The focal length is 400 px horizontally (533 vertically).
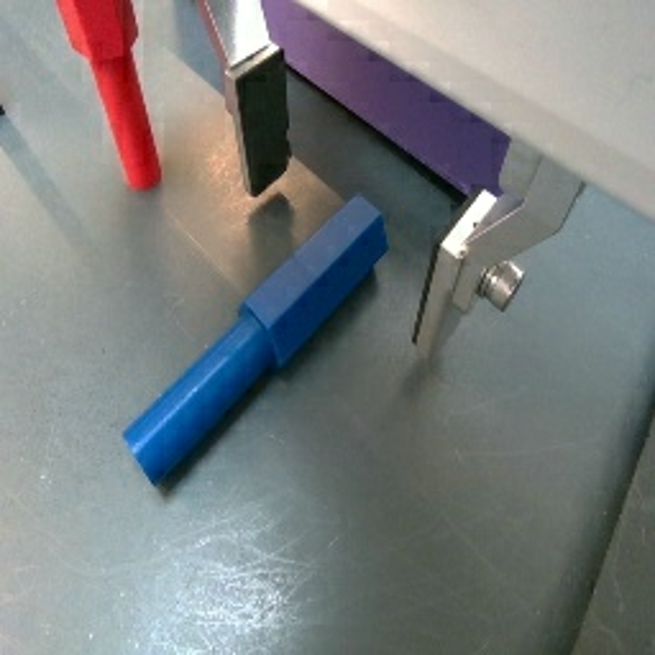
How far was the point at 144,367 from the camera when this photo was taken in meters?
0.136

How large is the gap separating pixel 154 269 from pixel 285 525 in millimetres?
89

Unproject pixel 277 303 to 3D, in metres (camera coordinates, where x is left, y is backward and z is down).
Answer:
(0.013, -0.125, -0.006)

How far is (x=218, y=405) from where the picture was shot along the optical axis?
119mm

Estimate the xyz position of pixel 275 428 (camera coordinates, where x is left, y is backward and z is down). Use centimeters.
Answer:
(1.5, -12.8, 2.4)

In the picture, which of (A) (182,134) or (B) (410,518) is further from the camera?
(A) (182,134)

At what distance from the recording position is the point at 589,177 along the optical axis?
6.0cm

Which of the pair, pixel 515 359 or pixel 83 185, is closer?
pixel 515 359

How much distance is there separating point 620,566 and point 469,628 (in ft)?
0.136

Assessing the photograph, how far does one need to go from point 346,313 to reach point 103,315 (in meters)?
0.089

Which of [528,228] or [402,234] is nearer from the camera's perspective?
[528,228]

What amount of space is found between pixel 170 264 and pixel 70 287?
3.7 centimetres

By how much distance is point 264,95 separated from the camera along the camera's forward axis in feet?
0.511

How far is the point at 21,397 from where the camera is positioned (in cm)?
12.9

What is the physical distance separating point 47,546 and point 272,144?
0.133m

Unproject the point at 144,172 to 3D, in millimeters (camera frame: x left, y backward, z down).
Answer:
(74, -168, -49)

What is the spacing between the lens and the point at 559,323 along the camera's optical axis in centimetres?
15.2

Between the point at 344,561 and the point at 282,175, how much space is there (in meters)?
0.125

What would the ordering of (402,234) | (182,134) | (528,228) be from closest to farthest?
(528,228)
(402,234)
(182,134)

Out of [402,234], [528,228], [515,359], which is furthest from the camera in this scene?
[402,234]

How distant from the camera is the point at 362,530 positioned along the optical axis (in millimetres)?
116

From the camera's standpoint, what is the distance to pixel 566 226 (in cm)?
17.6

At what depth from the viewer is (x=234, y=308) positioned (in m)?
0.148
